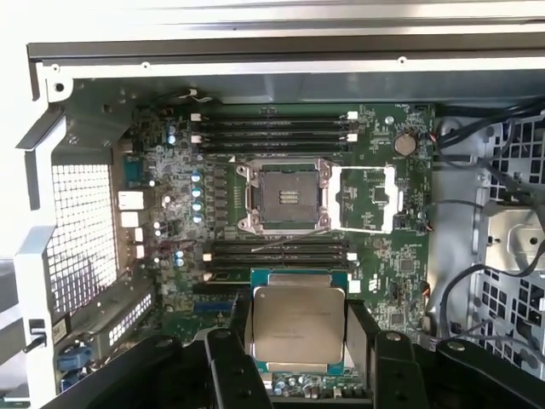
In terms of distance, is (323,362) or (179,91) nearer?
(323,362)

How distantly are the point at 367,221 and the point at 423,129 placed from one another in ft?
0.345

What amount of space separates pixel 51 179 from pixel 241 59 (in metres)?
0.139

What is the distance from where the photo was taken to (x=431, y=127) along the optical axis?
32.9 cm

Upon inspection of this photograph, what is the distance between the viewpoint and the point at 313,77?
0.780ft

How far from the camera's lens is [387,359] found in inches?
3.69

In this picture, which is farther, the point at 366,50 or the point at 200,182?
the point at 200,182

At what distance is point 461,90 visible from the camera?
29.3 cm

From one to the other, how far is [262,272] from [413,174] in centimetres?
23.5

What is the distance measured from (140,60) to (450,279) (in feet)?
1.184

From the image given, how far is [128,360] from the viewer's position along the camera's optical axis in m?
0.092

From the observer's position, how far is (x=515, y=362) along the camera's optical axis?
308 millimetres

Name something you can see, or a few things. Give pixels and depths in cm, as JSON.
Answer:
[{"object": "green board", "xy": [171, 205], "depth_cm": 34.4}, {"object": "cpu", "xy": [298, 324], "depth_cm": 16.1}]

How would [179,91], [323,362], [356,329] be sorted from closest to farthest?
1. [356,329]
2. [323,362]
3. [179,91]

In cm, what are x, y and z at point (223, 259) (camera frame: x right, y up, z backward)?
(-5.0, -5.2, -34.2)

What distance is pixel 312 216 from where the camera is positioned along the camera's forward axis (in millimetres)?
340

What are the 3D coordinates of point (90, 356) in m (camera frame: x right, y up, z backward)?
(-0.135, -0.109, -0.246)

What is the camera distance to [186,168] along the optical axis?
0.339 meters
